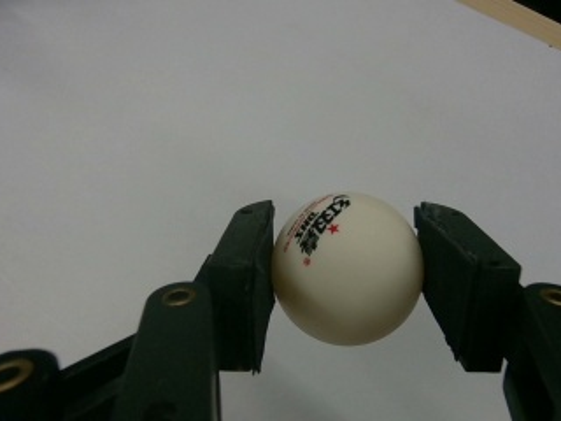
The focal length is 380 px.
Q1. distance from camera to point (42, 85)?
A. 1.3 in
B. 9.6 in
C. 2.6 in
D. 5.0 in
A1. B

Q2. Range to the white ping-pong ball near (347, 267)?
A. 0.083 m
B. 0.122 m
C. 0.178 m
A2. A

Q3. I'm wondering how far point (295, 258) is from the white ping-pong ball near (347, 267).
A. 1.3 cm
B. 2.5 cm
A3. A

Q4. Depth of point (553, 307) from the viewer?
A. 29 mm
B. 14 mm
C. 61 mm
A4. C

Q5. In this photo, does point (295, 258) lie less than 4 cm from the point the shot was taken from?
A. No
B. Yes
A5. A

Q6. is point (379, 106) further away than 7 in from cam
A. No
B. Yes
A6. B

